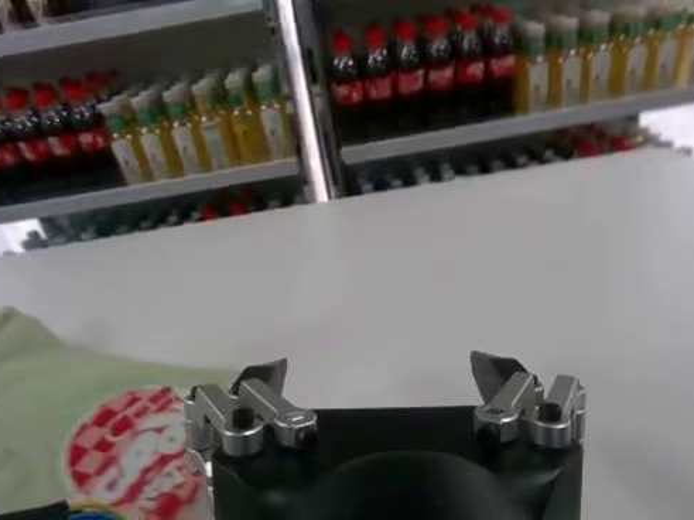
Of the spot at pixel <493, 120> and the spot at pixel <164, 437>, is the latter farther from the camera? no
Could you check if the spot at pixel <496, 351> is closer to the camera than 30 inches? yes
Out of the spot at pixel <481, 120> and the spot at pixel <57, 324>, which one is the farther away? Of the pair the spot at pixel <481, 120> and the spot at pixel <57, 324>, the one farther out is the spot at pixel <481, 120>.
